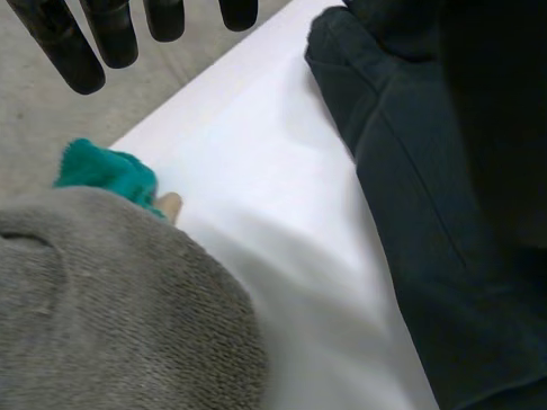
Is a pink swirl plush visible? no
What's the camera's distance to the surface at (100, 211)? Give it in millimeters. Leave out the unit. 270
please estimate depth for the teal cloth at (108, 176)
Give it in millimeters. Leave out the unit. 336
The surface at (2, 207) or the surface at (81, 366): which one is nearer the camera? surface at (81, 366)
